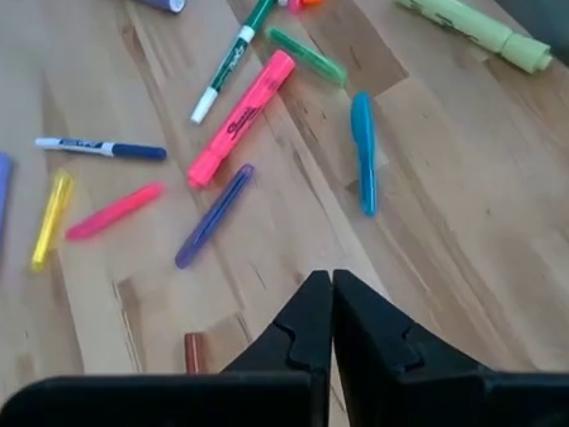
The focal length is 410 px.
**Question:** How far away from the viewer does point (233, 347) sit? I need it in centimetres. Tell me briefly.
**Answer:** Somewhere near 27.4 cm.

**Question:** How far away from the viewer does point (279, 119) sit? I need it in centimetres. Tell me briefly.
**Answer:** Somewhere near 31.3 cm.

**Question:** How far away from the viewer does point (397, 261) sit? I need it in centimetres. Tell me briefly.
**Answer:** Somewhere near 25.7 cm.

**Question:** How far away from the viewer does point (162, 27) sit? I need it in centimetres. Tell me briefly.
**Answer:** Somewhere near 37.9 cm.

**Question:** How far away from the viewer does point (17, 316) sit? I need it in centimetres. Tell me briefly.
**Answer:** Somewhere near 33.5 cm.

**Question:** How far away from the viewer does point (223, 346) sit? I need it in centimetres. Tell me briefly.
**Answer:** Somewhere near 27.6 cm.

